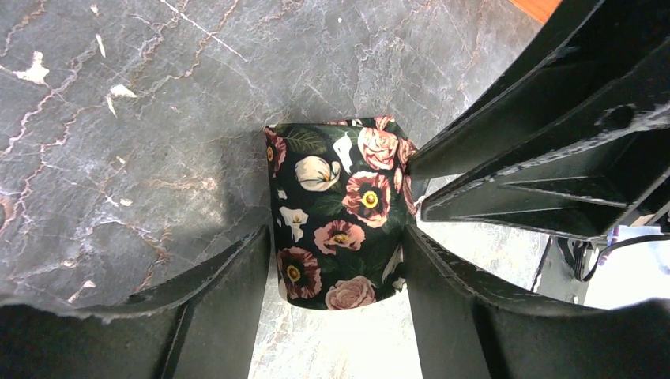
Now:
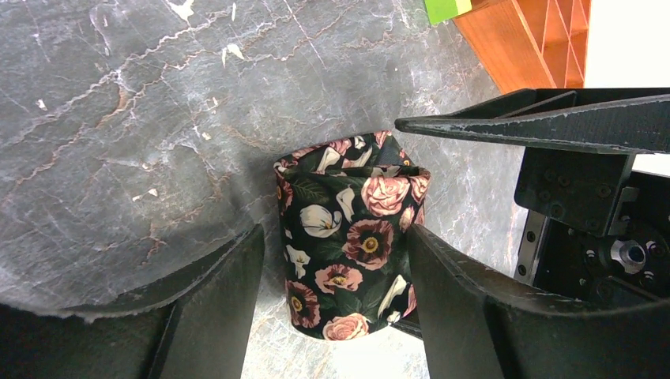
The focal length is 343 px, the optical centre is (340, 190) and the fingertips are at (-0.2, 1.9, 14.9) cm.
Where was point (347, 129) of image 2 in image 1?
[296, 118]
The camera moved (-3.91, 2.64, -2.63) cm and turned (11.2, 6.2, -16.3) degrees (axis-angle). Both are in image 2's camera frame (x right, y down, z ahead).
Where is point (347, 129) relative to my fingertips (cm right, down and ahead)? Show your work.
Same point in image 1: (296, 118)
Lens distortion: small
With the camera's turn undone = (296, 118) rotated by (-11.2, -6.2, 16.3) degrees = (272, 170)
Parallax in x = 272 - 347 = -75 px
Pixels from centre = 272 - 340 = -68 px
Depth = (focal length · move right - pixels from centre · move ahead) / parallax = (343 · (-3.91) - (-68) · (-2.63)) / (-75) = (-1341.13 - 178.84) / (-75) = -1519.97 / (-75) = 20.3 cm
Right of the camera = (x - centre x) · depth / focal length = (347 - 340) · 20.3 / 343 = 0.4 cm
Down from the camera = (y - centre y) · depth / focal length = (129 - 190) · 20.3 / 343 = -3.6 cm
From the fingertips = (right, down, depth) - fingertips = (0.4, -3.6, 20.3) - (-0.2, 1.9, 14.9) = (0.6, -5.5, 5.4) cm
Between the fingers? no
